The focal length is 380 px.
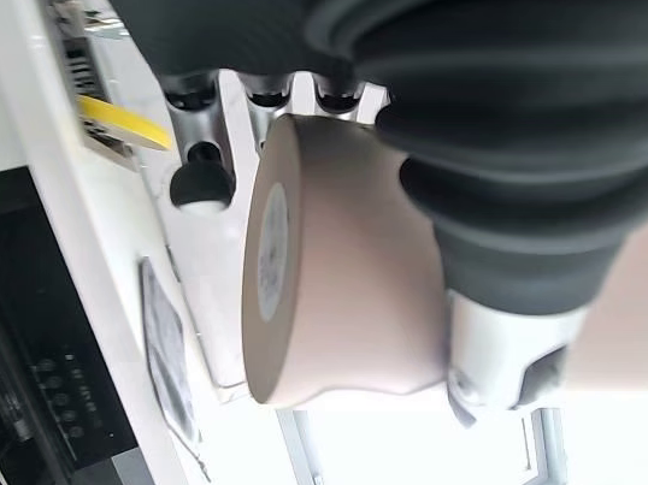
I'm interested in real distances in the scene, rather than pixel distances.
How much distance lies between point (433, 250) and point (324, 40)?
0.173ft

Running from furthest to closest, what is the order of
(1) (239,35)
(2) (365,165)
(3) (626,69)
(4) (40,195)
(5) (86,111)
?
(5) (86,111)
(4) (40,195)
(2) (365,165)
(1) (239,35)
(3) (626,69)

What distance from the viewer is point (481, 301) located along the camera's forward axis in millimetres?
72

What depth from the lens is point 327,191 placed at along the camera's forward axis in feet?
0.31

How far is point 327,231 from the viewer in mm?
90

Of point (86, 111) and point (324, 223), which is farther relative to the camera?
point (86, 111)

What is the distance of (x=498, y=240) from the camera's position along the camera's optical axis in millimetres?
61

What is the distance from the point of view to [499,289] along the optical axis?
6.8 centimetres

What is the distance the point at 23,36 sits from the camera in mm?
427

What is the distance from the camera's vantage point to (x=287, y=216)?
100 millimetres

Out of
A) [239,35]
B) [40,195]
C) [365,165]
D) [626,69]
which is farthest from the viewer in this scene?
[40,195]

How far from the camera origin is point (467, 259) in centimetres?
6.9

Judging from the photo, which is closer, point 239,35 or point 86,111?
point 239,35

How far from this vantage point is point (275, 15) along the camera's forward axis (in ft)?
0.22

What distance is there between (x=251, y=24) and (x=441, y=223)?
51 mm

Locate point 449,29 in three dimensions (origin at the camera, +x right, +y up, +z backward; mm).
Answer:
(17, 28, -50)

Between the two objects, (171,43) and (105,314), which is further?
(105,314)

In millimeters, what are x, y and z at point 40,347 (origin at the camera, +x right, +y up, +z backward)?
(-372, -138, -501)

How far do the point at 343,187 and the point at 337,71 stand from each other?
0.03m

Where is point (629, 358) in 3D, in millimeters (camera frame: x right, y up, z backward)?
(87, -33, -105)

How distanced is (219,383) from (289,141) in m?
1.14

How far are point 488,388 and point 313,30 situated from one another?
0.08 metres

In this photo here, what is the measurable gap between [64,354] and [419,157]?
59.5 centimetres
